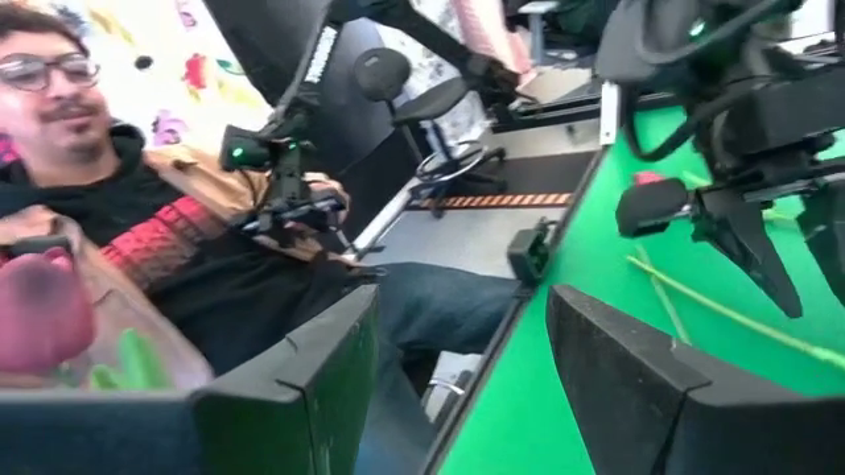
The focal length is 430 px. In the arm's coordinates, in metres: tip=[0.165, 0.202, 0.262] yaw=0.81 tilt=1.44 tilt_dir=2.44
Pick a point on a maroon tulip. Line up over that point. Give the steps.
Maroon tulip: pixel (45, 302)
Spot straight below the gripper: below the image
Offset right in the image: about -0.143 m
Offset up in the image: about 0.035 m
Image right, in the arm's axes = (cos(yaw), sin(yaw)) = (cos(0.81), sin(0.81)) = (0.689, 0.724)
Image up, in the arm's axes = (-sin(yaw), cos(yaw)) = (-0.724, 0.689)
Move = offset right * image right + offset up * image up = -0.143 * (0.689, 0.724) + 0.035 * (-0.724, 0.689) = (-0.124, -0.079) m
Goal = tip + move = (0.165, 0.202) + (-0.124, -0.079) = (0.041, 0.123) m
Distance to move = sqrt((-0.124)^2 + (-0.079)^2) = 0.147 m
Lined up already (within 0.02 m)? 0.147 >= 0.02, so no
